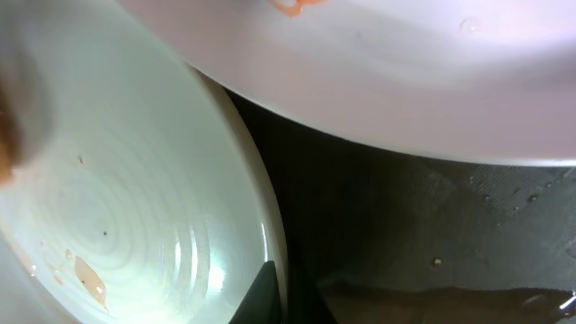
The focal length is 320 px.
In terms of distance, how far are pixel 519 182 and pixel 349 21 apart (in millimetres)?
51

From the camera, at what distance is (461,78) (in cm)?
6.4

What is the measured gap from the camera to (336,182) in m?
0.085

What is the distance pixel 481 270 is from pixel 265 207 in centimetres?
5.7

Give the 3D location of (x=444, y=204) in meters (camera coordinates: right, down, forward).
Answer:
(0.038, 0.010, 0.077)

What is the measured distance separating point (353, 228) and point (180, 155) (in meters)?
0.058

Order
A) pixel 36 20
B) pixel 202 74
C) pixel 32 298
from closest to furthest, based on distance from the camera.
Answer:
pixel 202 74
pixel 36 20
pixel 32 298

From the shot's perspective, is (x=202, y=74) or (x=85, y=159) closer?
(x=202, y=74)

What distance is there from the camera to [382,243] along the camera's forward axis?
0.282 feet

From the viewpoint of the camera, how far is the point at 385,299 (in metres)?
0.090

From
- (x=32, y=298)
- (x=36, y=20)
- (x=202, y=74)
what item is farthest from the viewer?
(x=32, y=298)

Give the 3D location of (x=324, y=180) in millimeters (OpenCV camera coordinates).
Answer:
(10, 5, 87)

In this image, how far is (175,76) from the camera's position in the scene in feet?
0.299

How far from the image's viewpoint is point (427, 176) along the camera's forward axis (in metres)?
0.076

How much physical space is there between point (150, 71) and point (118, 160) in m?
0.038

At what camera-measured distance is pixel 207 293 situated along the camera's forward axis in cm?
11.6

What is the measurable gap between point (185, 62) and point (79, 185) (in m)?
0.079

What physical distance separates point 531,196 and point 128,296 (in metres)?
0.151

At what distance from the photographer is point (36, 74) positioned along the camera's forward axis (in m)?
0.119

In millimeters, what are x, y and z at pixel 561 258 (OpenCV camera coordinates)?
(60, 21, 70)

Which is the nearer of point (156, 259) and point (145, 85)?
point (145, 85)

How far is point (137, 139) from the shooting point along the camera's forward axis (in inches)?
4.21
